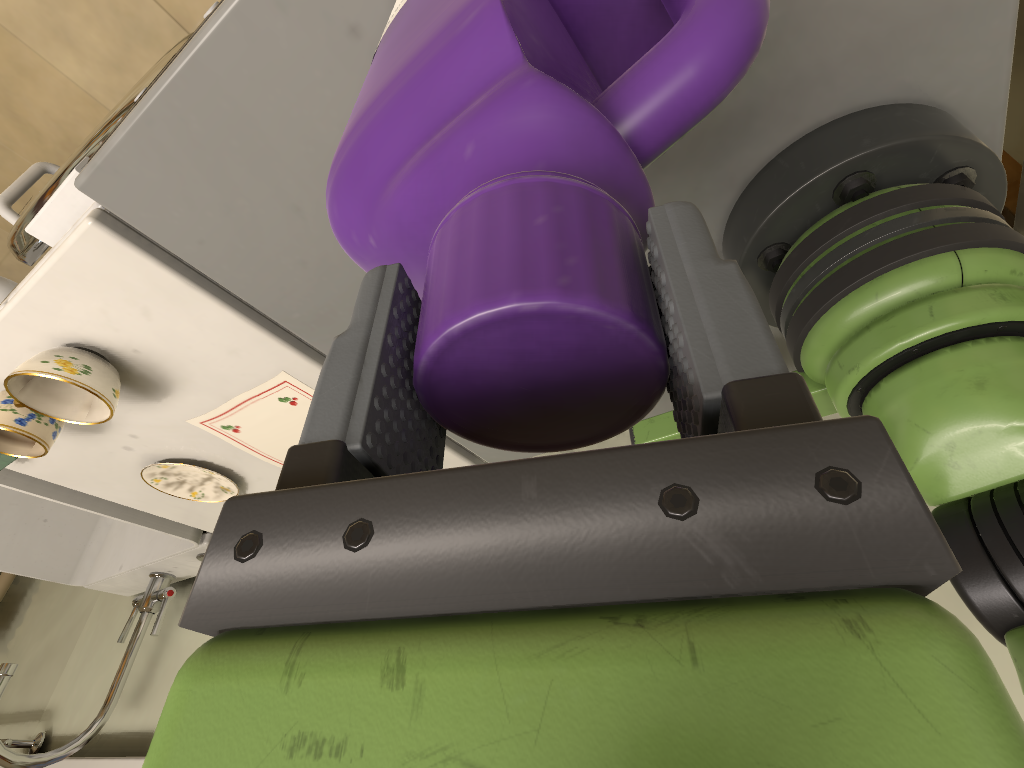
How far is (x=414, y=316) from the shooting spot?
0.124 meters

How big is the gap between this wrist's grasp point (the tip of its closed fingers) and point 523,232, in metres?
0.030

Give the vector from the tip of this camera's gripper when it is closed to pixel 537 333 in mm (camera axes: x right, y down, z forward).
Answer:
(-1, 13, -34)

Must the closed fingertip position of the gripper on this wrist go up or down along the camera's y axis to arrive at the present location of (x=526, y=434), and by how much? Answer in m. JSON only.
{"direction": "down", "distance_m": 0.036}

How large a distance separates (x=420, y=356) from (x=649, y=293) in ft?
0.166

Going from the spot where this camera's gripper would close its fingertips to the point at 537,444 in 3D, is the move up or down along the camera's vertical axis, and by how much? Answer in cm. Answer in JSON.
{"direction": "down", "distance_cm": 3.9}

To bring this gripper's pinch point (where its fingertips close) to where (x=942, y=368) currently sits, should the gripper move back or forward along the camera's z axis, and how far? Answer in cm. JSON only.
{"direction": "forward", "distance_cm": 14.0}

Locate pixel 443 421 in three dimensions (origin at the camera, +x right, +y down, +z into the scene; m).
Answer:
(-0.016, 0.009, 0.120)

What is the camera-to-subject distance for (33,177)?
838mm

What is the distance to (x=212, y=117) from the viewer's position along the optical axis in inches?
13.56

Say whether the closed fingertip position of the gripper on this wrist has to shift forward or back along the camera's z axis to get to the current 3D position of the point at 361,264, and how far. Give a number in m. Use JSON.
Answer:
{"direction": "forward", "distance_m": 0.059}

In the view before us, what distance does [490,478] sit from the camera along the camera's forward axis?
0.228ft

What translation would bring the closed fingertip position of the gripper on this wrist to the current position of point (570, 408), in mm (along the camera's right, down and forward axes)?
(8, 29, -13)

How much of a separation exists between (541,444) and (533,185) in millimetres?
63

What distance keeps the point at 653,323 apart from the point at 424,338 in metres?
0.046

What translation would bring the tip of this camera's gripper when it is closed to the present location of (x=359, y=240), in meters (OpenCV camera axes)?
(-0.059, -0.027, 0.044)

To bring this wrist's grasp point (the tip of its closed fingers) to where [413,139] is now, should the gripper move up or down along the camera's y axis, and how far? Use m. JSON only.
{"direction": "up", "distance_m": 0.048}

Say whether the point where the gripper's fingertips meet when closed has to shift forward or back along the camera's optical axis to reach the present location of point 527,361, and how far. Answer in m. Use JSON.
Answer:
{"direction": "back", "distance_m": 0.027}

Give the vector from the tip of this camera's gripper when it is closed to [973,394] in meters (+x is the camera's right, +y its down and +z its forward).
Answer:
(0.231, 0.029, 0.127)

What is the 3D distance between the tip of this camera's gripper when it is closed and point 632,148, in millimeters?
48
